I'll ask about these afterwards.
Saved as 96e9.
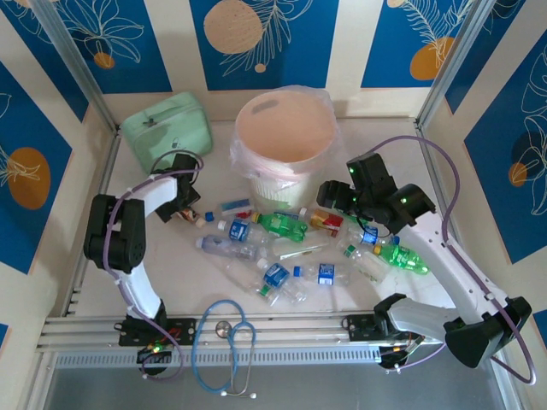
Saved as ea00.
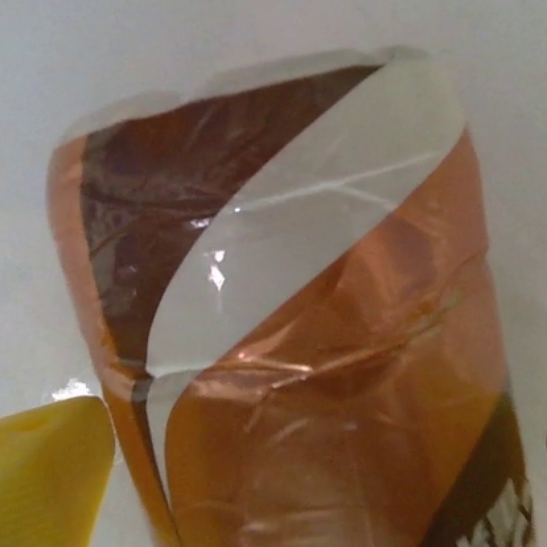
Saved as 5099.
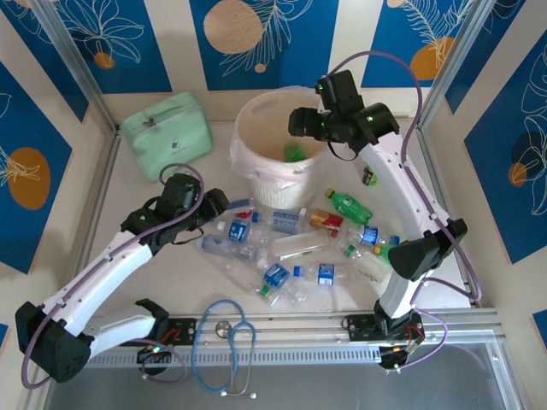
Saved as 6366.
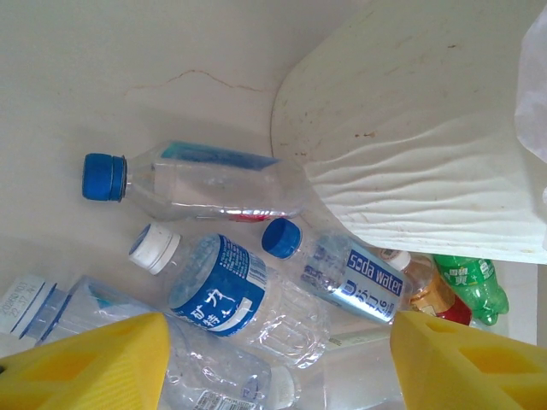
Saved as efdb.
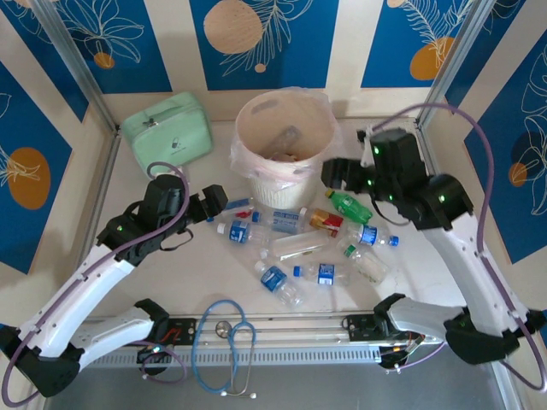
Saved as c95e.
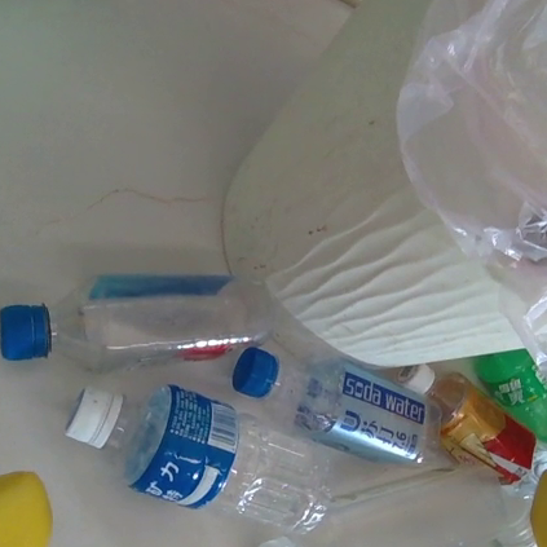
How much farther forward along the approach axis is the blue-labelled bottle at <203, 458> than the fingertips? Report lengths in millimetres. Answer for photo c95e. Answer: 145
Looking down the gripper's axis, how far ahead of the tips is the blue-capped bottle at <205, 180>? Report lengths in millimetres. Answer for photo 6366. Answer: 147
